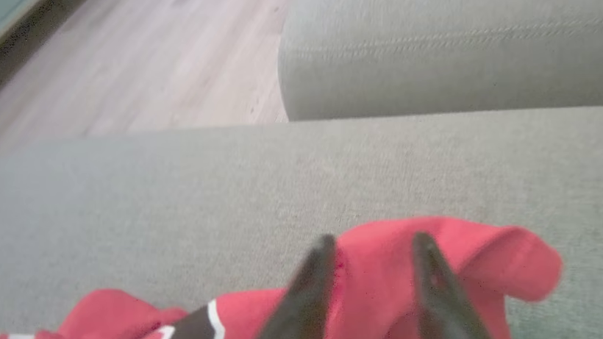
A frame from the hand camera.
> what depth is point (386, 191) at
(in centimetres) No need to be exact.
Roughly 23 centimeters.
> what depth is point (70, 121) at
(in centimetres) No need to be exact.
Roughly 140 centimeters.
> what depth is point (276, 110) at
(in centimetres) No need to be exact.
Roughly 99 centimeters.
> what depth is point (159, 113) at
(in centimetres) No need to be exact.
Roughly 120 centimeters.
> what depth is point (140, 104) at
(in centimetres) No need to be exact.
Roughly 128 centimeters.
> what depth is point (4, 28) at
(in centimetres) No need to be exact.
Roughly 189 centimeters.
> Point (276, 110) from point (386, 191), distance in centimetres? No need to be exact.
Roughly 79 centimeters.
